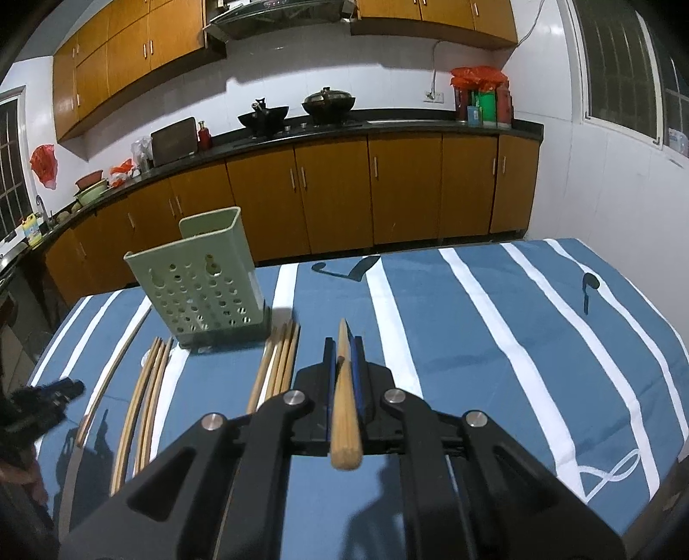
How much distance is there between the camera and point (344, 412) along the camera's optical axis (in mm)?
75

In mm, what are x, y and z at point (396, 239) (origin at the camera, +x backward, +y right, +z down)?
(-1597, 329, -256)

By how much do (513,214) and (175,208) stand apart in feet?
7.245

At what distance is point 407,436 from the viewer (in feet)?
0.201

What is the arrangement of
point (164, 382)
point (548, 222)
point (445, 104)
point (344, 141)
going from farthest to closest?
point (445, 104) > point (548, 222) > point (344, 141) > point (164, 382)

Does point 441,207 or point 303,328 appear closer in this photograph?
point 303,328

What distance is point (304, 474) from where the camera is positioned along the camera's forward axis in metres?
0.172

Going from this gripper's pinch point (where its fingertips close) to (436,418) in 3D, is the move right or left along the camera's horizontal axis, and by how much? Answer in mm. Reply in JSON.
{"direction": "right", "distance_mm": 26}

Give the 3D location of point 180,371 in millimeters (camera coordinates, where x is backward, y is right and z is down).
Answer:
(-264, -197, 110)

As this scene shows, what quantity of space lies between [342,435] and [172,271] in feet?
0.798

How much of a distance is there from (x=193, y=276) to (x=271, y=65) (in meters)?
1.900

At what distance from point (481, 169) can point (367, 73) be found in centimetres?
103.5

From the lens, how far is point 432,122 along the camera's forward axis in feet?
4.543

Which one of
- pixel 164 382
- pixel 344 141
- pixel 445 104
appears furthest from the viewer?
pixel 445 104

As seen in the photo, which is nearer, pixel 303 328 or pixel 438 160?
pixel 303 328

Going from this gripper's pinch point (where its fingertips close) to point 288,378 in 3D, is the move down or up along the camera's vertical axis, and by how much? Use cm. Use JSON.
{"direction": "down", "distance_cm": 6.3}

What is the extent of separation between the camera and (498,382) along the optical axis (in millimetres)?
220

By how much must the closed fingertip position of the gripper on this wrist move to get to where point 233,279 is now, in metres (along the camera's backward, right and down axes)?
(-0.121, -0.111, -0.038)

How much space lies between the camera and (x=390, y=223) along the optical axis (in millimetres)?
1529

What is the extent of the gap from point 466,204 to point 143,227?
2.093 meters

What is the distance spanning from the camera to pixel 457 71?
1357mm

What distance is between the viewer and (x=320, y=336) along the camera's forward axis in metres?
0.300

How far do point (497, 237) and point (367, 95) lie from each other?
4.517 ft

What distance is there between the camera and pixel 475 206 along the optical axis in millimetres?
1483

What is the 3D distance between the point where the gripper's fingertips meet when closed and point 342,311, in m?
0.203

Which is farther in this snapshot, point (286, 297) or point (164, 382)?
point (286, 297)

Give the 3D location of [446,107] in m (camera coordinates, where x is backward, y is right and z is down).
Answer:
(-1.584, 0.786, -1.317)
